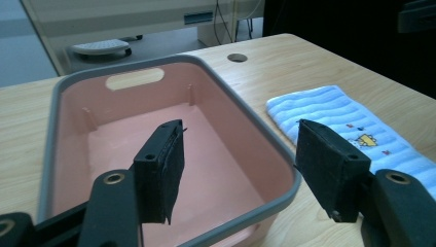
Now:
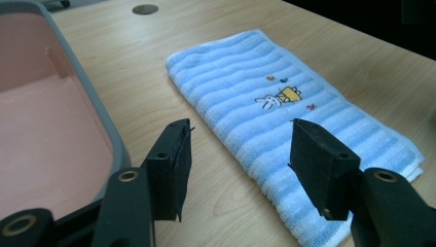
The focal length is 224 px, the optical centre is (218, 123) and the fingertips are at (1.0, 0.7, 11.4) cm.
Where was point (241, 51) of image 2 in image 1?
[323, 101]
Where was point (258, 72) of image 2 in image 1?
[339, 120]
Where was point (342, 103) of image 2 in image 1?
[414, 153]
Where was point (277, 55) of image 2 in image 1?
[353, 107]
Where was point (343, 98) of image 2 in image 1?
[413, 149]
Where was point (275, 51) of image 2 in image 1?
[351, 105]
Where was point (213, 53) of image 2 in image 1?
[302, 100]
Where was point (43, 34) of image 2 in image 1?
[192, 75]
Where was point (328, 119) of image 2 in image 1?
[402, 164]
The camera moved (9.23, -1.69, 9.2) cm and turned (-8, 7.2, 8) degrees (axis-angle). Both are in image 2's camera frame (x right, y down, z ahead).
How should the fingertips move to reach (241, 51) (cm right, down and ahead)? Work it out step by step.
Match in image 1: (323, 101)
Lens distortion: small
Corrected for the turn = (323, 101) rotated by (8, -7.2, -8) degrees = (287, 58)
Parallax in x = 287 − 241 = 46 px
Pixels from centre = 287 − 218 = 69 px
Depth = (focal length × move right − pixels from centre × move ahead) / parallax = (224 × 9.23 − 69 × 9.2) / 46 = (2067.52 − 634.8) / 46 = 1432.72 / 46 = 31.1 cm
Right of the camera = (x − centre x) × depth / focal length = (241 − 218) × 31.1 / 224 = 3.2 cm
Down from the camera = (y − centre y) × depth / focal length = (51 − 123) × 31.1 / 224 = -10.0 cm
From the fingertips = (right, down, depth) − fingertips = (3.2, -10.0, 31.1) − (1.0, 0.7, 11.4) = (2.2, -10.7, 19.7) cm
Between the fingers? no
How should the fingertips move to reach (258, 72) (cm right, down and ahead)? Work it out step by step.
Match in image 1: (339, 120)
Lens distortion: small
Corrected for the turn = (339, 120) rotated by (8, -7.2, -8) degrees = (303, 75)
Parallax in x = 303 − 258 = 45 px
Pixels from centre = 303 − 218 = 85 px
Depth = (focal length × move right − pixels from centre × move ahead) / parallax = (224 × 9.23 − 85 × 9.2) / 45 = (2067.52 − 782) / 45 = 1285.52 / 45 = 28.6 cm
Right of the camera = (x − centre x) × depth / focal length = (258 − 218) × 28.6 / 224 = 5.1 cm
Down from the camera = (y − centre y) × depth / focal length = (72 − 123) × 28.6 / 224 = -6.5 cm
From the fingertips = (right, down, depth) − fingertips = (5.1, -6.5, 28.6) − (1.0, 0.7, 11.4) = (4.1, -7.2, 17.2) cm
Between the fingers? no
